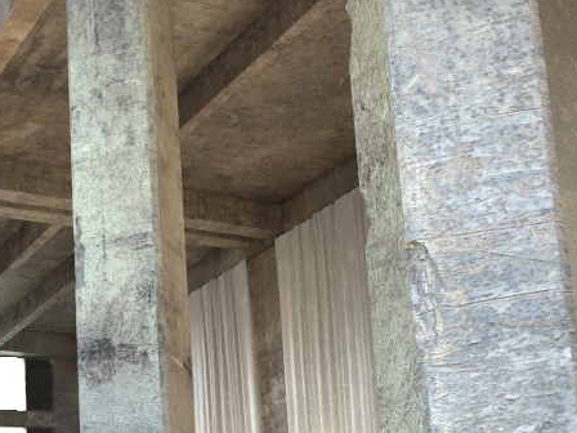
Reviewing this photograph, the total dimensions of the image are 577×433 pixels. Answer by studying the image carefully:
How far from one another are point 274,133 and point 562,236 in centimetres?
1608

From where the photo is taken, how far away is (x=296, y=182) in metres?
20.2

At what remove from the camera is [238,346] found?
2156cm

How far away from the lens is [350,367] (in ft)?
59.7

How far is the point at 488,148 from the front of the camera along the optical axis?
7.96 ft

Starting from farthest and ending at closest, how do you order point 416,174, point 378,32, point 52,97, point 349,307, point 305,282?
1. point 305,282
2. point 349,307
3. point 52,97
4. point 378,32
5. point 416,174

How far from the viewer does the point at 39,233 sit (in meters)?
20.3

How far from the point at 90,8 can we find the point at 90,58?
201mm

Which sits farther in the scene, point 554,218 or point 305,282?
point 305,282

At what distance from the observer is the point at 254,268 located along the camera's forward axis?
21.7 meters

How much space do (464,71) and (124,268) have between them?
1.83 m

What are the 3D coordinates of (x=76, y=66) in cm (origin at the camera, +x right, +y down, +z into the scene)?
(-78, -54, 431)

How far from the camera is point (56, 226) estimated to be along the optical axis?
1984 cm

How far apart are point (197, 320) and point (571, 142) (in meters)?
19.7

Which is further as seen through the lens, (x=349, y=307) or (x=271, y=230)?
(x=271, y=230)

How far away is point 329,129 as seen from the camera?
18347 mm

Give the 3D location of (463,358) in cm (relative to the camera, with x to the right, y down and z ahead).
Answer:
(35, 29, 228)

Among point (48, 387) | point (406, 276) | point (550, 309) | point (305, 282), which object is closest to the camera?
point (550, 309)

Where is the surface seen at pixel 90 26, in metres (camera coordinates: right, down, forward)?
(-0.73, -0.69, 4.35)

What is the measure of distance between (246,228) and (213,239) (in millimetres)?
755

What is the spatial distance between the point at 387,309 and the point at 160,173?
3.28ft

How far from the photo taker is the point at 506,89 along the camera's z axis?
246 cm

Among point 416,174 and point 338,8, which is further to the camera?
point 338,8
